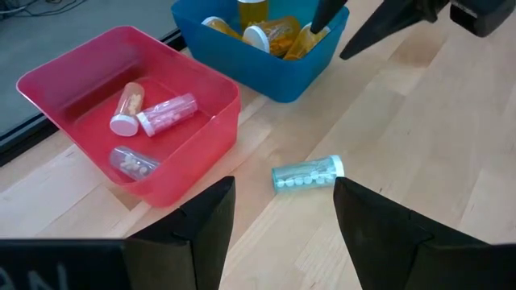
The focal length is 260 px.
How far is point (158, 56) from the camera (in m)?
0.296
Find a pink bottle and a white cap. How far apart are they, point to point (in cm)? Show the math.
Pink bottle: pixel (174, 109), depth ≈ 28.0 cm
White cap: pixel (124, 123), depth ≈ 27.3 cm
Difference in the image plane ≈ 5.3 cm
Depth difference = 28.0 - 27.3 = 0.7 cm
Total distance = √(difference in the image plane² + depth difference²) = √(5.3² + 0.7²) = 5.3 cm
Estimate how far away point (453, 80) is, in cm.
33.2
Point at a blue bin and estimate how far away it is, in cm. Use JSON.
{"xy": [280, 77], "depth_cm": 28.4}
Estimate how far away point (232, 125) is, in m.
0.247
